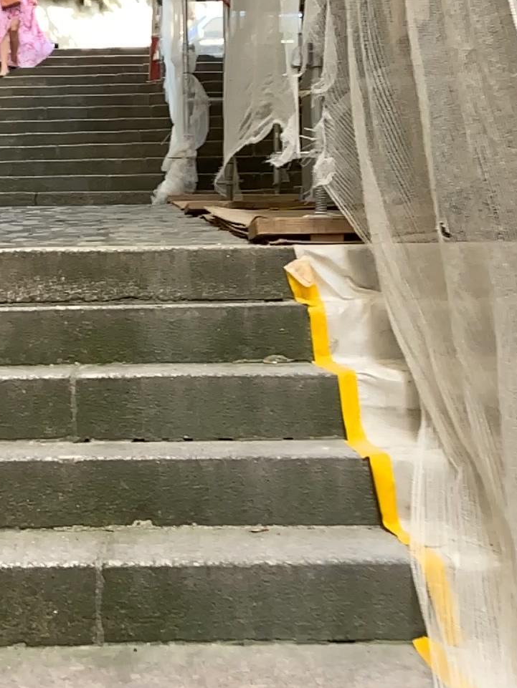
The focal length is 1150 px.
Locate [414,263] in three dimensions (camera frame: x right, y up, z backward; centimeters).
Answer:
(37, 19, -274)

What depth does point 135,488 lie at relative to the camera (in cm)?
259

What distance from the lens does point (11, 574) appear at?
2279 millimetres

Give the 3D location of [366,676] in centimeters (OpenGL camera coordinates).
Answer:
(19, -58, -206)

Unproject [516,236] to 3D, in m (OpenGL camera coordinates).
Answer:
(0.44, 0.19, -2.01)

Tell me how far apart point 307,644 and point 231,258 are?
1.56 meters

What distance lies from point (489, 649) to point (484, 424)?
0.42 m

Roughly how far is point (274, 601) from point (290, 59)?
2367 mm

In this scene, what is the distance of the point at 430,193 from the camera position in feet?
8.26

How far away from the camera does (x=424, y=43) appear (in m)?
2.46

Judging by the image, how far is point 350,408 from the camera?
2.84 m

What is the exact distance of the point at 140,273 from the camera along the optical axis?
3397mm

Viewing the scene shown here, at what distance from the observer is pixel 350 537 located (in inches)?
94.6

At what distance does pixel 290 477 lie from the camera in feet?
8.63

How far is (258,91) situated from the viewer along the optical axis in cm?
455
